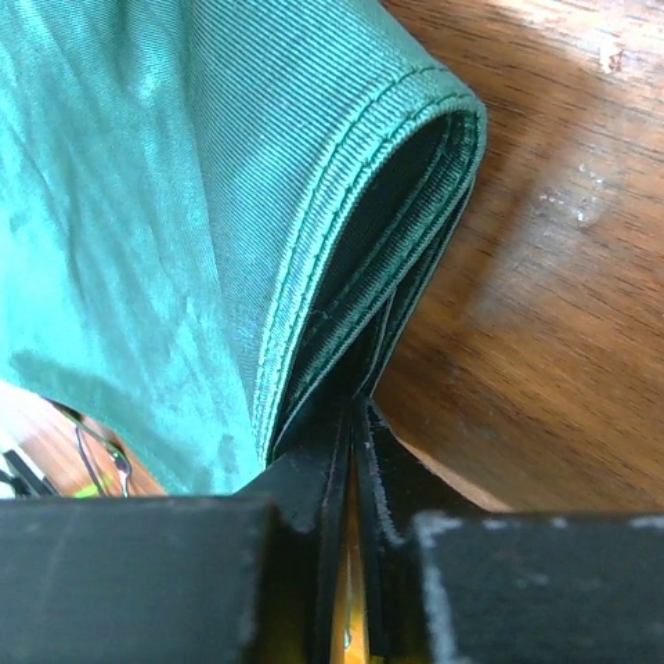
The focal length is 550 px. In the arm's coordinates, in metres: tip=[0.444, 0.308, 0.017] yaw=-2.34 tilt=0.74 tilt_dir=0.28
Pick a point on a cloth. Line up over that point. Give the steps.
Cloth: at (210, 192)
Where the gripper would land: (358, 402)
Gap right in the image ≈ -0.029 m
Gap up in the image ≈ 0.056 m
Image right, in the arm's axes = (cos(yaw), sin(yaw)) = (cos(-2.34), sin(-2.34)) = (-0.696, -0.718)
Image up, in the arm's axes = (-sin(yaw), cos(yaw)) = (0.718, -0.696)
Move = gap right · image right + gap up · image up = -0.029 · (-0.696, -0.718) + 0.056 · (0.718, -0.696) = (0.060, -0.018) m
New position = tip + move = (0.444, 0.308) + (0.060, -0.018) = (0.504, 0.290) m
Distance to move = √(0.060² + (-0.018)²) = 0.063 m
Lined up already (within 0.02 m)? 0.063 ≥ 0.02, so no
